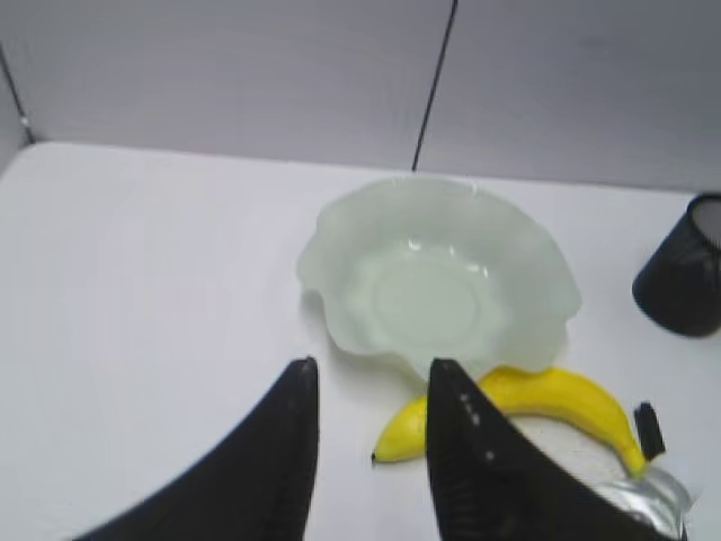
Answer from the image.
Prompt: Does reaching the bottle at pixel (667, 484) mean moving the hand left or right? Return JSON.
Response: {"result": "right"}

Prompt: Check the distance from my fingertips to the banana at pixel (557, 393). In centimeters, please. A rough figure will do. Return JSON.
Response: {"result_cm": 30}

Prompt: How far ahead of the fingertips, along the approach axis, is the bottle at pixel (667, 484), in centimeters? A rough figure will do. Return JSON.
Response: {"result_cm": 18}

